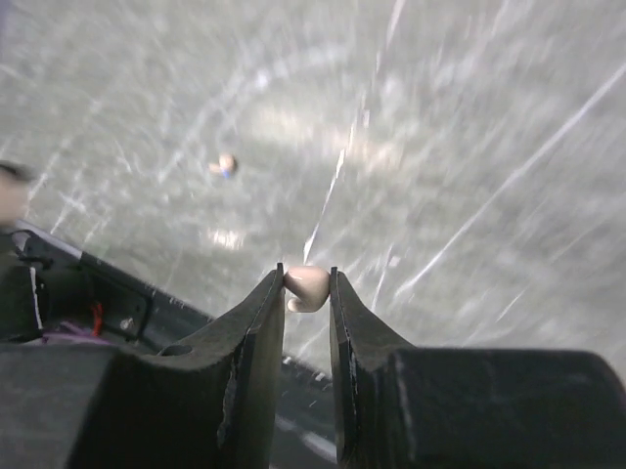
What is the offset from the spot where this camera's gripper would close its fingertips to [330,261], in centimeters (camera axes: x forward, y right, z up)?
(24.0, 1.5, -1.1)

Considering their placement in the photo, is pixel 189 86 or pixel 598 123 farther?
pixel 189 86

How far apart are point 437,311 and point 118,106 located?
0.431 metres

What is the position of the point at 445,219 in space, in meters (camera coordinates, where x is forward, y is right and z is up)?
(0.359, 0.117, 0.012)

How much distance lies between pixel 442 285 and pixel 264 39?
0.313 m

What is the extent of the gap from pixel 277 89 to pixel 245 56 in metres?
0.054

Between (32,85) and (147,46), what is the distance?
0.181m

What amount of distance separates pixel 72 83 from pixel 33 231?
197 millimetres

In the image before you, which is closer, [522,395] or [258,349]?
[522,395]

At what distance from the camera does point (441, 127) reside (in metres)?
0.359

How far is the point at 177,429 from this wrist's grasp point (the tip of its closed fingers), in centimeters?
11.4

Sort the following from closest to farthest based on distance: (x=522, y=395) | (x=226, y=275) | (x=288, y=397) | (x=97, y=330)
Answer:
(x=522, y=395)
(x=288, y=397)
(x=226, y=275)
(x=97, y=330)

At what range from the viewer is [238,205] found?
0.417m

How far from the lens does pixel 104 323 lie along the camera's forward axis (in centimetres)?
45.7

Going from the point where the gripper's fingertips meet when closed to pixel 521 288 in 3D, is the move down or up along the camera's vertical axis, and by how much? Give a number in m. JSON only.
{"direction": "down", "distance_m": 0.032}

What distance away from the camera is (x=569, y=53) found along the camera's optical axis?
0.330 m

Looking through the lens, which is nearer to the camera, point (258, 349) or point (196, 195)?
point (258, 349)

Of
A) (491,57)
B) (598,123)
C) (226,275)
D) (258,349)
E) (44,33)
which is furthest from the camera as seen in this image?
(44,33)

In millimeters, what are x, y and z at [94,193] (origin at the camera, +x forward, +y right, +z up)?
(471, -278, 47)

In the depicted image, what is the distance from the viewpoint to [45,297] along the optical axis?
0.403 metres

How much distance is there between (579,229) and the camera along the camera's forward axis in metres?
0.328

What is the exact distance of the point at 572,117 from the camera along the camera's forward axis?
32.9cm

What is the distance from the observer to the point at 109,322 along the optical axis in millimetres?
455

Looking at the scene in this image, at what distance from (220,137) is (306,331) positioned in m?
0.229

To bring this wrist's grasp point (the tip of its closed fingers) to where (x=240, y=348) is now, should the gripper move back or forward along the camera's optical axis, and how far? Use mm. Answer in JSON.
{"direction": "back", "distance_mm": 71}

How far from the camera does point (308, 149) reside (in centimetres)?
39.5

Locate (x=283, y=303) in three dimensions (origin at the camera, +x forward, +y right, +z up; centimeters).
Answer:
(10.9, -1.0, -2.0)
